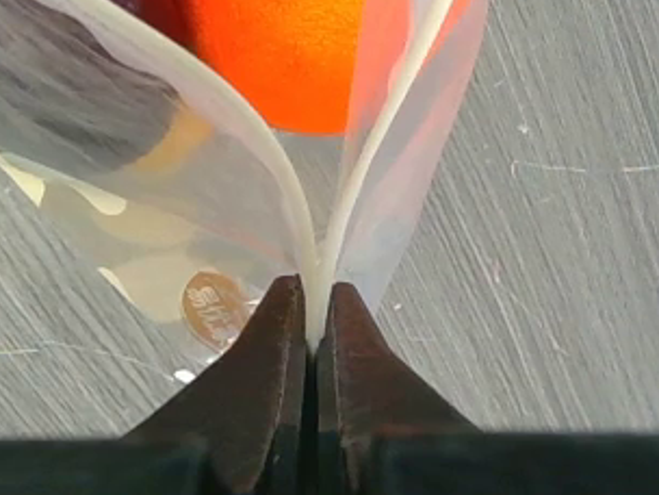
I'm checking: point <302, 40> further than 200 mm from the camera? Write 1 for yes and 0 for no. 0
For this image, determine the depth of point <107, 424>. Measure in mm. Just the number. 331
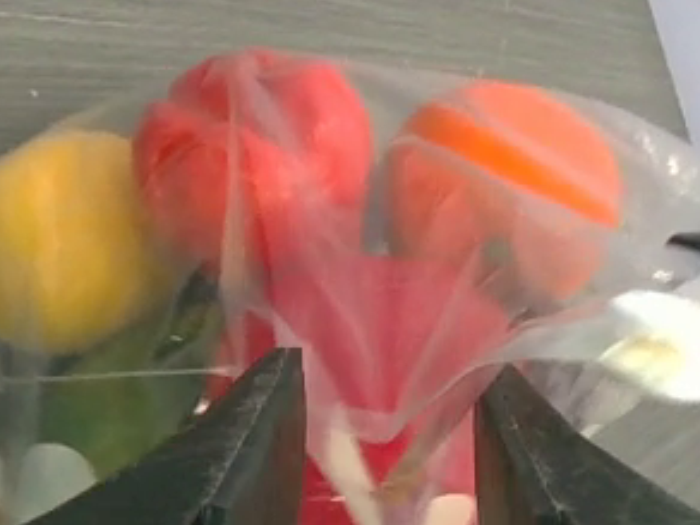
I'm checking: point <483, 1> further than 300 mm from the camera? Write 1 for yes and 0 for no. 1
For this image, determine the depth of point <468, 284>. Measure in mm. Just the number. 195
